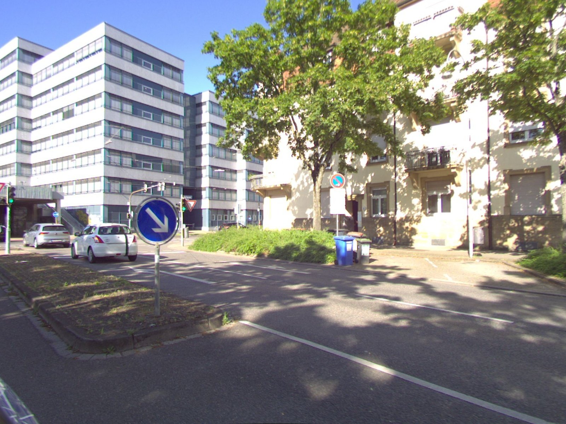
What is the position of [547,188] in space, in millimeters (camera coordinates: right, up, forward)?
(11948, 1024, 16115)

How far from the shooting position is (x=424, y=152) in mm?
19101

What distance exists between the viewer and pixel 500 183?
17.4 m

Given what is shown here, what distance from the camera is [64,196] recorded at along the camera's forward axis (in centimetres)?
4689

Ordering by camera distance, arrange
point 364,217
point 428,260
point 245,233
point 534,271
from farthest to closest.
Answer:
point 364,217
point 245,233
point 428,260
point 534,271

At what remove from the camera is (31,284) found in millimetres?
7429

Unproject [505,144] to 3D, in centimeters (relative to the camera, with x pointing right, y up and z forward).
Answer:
(1077, 320, 1726)

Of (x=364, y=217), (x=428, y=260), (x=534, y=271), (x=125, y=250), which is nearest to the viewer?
(x=534, y=271)

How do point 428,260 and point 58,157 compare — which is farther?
point 58,157

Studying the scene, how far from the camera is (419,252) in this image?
17.1 metres

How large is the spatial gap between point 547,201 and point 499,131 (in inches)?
152

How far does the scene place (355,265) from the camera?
12.9 metres

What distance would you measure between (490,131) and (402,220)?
6336 mm

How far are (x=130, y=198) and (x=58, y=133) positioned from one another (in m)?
16.8

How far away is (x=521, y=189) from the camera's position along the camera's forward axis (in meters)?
17.0

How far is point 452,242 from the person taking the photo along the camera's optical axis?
18893 millimetres

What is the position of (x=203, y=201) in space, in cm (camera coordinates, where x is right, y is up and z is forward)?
(-1404, 187, 6252)

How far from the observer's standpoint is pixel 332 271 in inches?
465

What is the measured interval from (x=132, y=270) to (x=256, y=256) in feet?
20.2

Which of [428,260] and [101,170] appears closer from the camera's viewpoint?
[428,260]

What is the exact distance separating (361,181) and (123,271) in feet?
53.2

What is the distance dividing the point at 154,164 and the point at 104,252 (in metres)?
44.3

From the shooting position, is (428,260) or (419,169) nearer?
(428,260)
